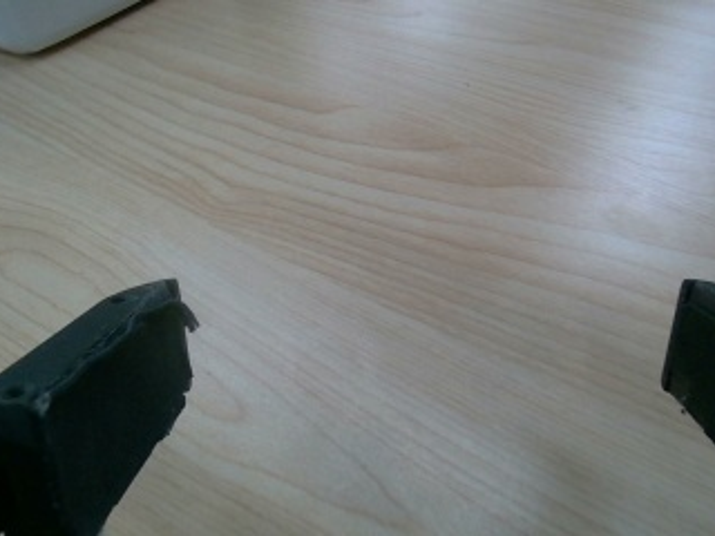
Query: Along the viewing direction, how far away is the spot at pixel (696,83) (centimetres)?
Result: Roughly 21.8 centimetres.
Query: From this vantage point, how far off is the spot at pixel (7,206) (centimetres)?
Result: 17.6 centimetres.
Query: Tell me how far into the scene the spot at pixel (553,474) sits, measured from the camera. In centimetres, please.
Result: Depth: 11.2 centimetres.
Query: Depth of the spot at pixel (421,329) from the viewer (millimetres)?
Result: I'd say 138 millimetres.
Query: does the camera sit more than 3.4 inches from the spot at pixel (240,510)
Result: yes
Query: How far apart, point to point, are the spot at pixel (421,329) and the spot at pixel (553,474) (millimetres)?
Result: Straight line: 50 millimetres.
